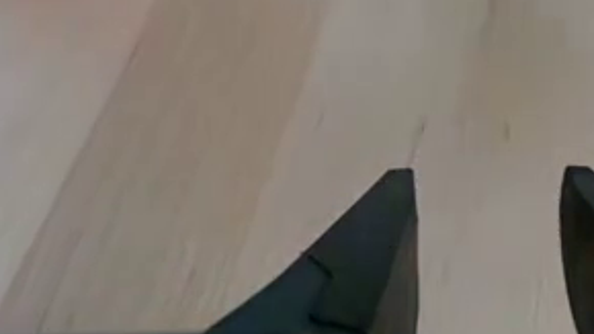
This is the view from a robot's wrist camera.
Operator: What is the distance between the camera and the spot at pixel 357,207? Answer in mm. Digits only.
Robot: 89
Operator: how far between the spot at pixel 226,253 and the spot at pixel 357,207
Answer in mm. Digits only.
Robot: 88
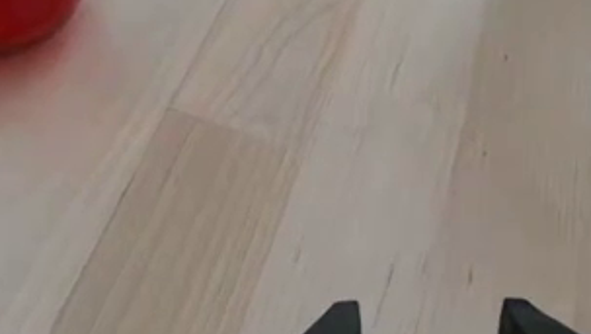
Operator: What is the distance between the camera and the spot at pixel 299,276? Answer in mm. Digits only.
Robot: 183
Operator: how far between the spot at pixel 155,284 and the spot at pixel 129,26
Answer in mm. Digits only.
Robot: 95
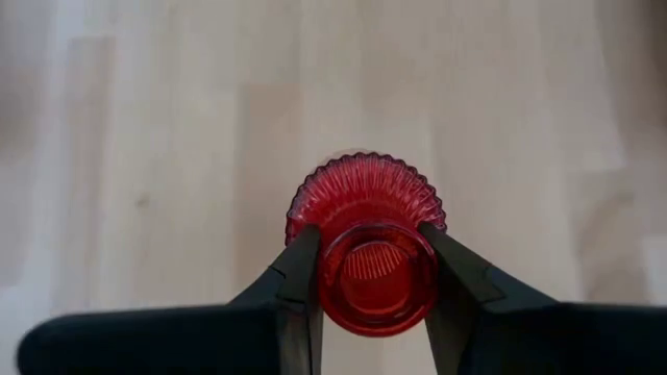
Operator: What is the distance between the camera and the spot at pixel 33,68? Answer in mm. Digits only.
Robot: 247
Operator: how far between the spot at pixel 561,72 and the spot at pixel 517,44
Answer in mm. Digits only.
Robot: 39
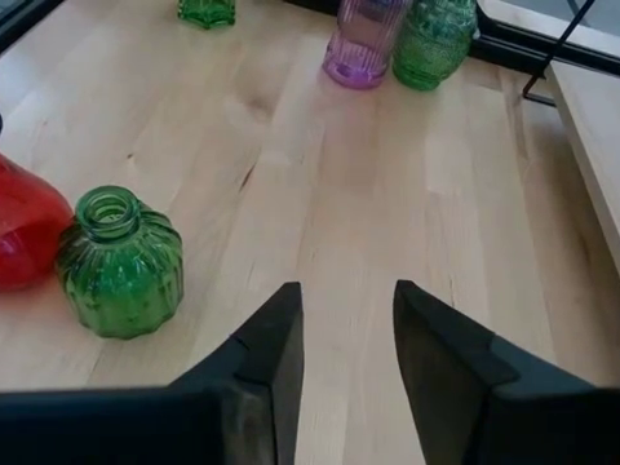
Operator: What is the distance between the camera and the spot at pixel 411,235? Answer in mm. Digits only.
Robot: 323
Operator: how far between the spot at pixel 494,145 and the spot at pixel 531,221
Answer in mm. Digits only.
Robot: 94
